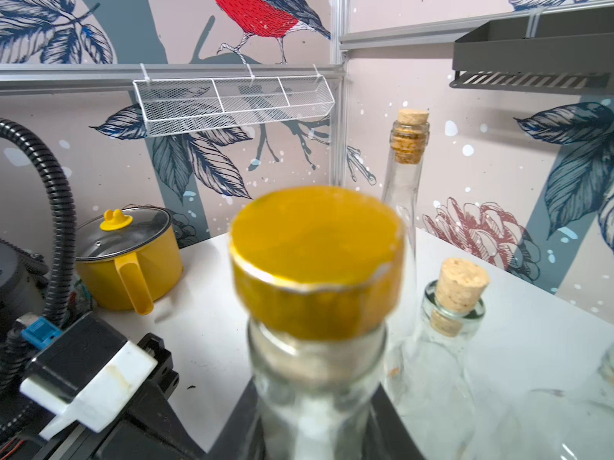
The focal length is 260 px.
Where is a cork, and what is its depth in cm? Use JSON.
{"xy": [462, 283], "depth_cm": 12.4}
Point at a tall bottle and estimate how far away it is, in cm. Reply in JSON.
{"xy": [409, 135], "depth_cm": 19.5}
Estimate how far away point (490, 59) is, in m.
0.366
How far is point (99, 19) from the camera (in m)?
0.463
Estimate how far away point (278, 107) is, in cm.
61.3
